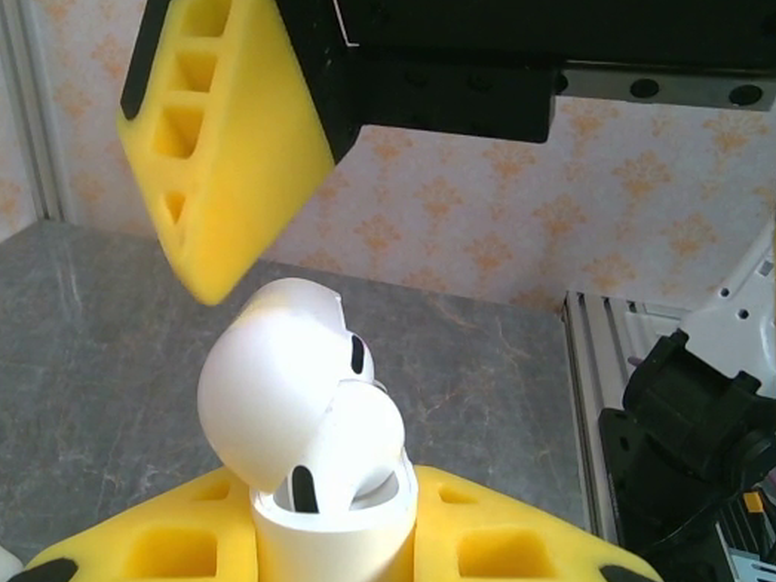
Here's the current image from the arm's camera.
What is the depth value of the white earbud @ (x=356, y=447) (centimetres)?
7.1 centimetres
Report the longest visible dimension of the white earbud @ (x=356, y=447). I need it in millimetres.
17 millimetres
